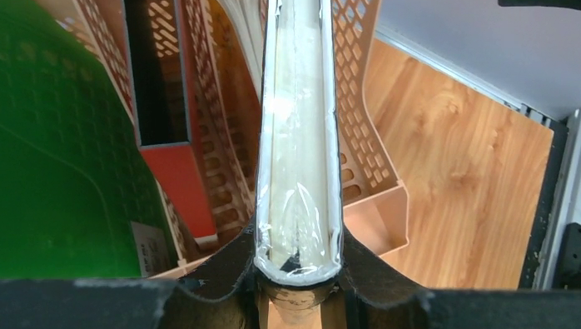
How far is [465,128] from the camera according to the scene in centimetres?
53.6

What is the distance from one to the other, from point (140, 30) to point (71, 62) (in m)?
0.22

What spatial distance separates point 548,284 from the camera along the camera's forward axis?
46.9cm

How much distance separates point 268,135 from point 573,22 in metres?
0.60

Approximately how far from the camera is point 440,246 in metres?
0.47

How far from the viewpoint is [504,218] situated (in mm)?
493

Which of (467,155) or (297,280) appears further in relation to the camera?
(467,155)

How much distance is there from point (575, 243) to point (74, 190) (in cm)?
60.9

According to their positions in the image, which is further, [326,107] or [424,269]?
[424,269]

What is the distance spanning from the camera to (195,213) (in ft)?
0.81

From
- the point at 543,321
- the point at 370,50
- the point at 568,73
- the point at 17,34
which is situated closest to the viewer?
the point at 543,321

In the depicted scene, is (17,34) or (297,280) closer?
(297,280)

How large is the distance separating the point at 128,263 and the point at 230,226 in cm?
14.0

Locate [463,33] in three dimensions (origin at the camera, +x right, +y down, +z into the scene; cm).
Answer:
(28.3, -21.4, 58.1)

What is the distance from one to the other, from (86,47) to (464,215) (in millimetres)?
497

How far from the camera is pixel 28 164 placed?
9.52 inches

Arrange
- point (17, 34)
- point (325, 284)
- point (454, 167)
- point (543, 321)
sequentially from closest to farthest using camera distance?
point (543, 321), point (325, 284), point (17, 34), point (454, 167)

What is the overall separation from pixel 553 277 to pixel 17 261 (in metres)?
0.58

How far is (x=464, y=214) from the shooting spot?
0.49 meters

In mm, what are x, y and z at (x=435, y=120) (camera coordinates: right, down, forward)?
(218, -66, 535)

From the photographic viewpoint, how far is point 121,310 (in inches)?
1.29

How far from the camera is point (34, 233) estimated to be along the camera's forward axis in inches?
8.60

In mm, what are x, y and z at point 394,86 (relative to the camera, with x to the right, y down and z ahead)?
(160, -119, 546)
